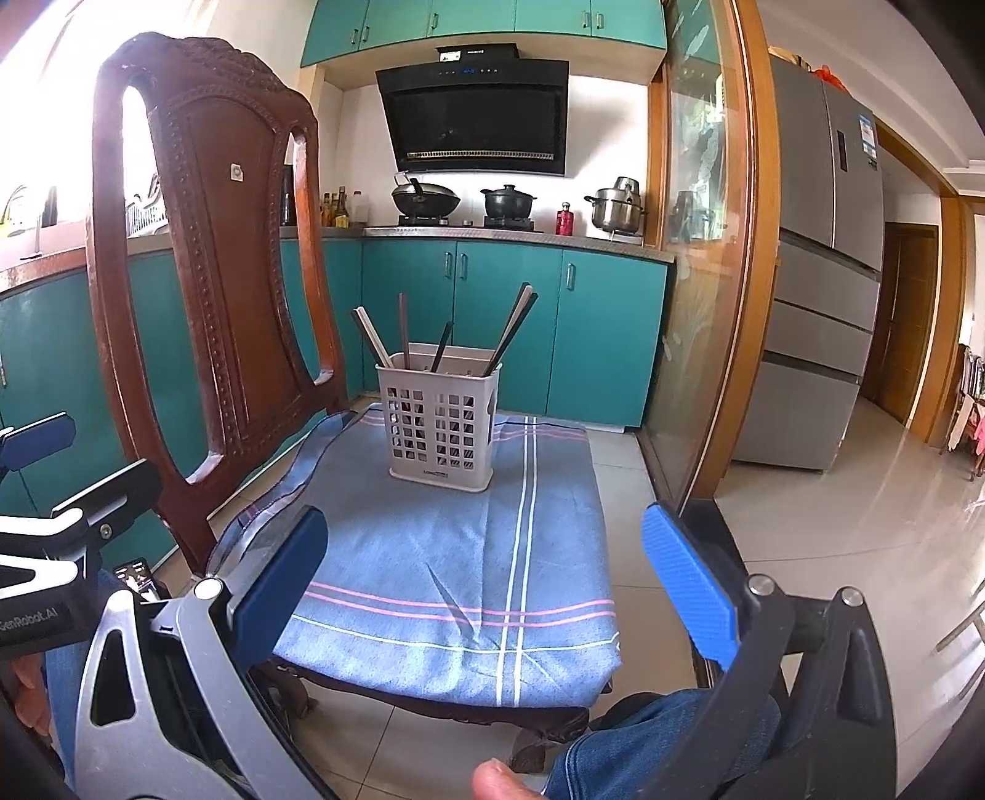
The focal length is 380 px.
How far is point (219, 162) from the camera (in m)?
0.287
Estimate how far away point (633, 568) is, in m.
0.888
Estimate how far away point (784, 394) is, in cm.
118.1
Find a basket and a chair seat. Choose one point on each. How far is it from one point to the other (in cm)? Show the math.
Basket: at (439, 415), depth ≈ 44.2 cm
Chair seat: at (446, 596), depth ≈ 31.1 cm
Difference across the image ≈ 16.1 cm
Depth difference = 44.2 − 31.1 = 13.1 cm
Straight-line distance = √(difference across the image² + depth difference²) = √(16.1² + 13.1²) = 20.8 cm
